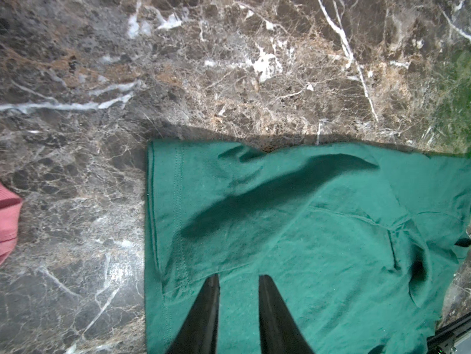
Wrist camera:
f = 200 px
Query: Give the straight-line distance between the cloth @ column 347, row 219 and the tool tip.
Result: 0.239 metres in a straight line.
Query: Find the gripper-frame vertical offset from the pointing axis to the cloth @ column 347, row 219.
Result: Move 0.092 metres down.
